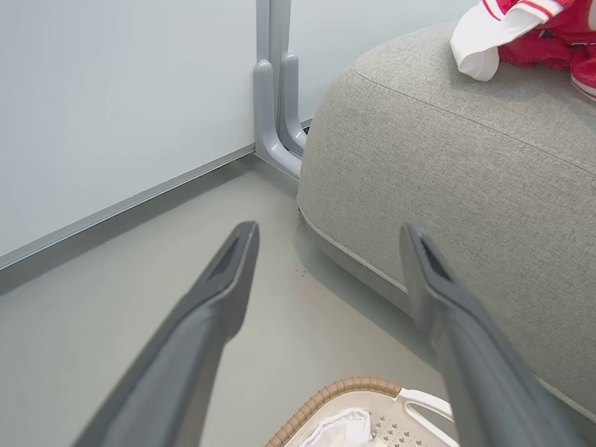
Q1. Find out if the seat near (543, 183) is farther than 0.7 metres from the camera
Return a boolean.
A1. False

